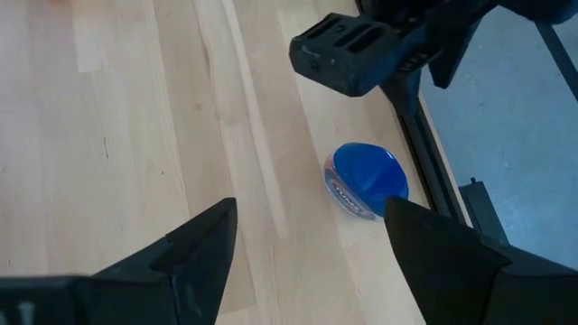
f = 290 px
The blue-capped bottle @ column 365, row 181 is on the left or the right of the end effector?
Right

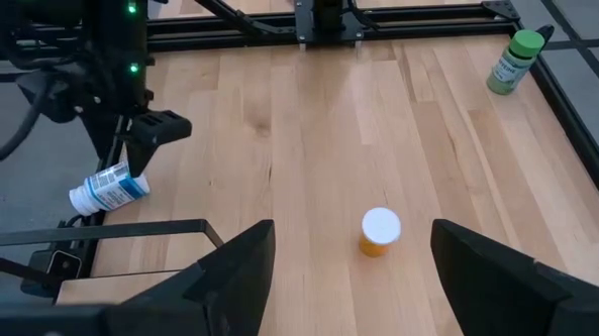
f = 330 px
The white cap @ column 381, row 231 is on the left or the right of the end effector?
Right

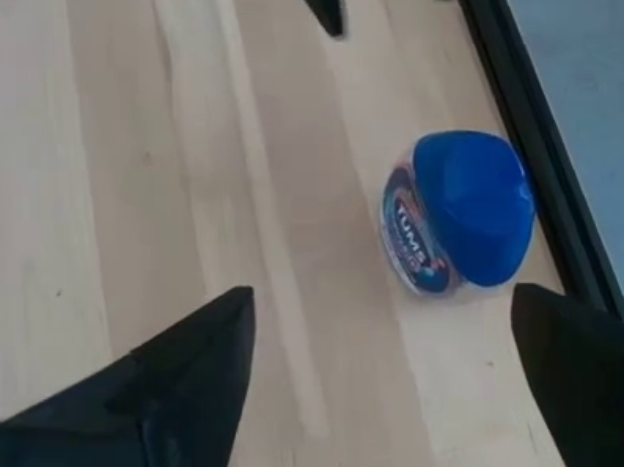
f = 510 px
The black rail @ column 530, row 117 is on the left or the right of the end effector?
Right

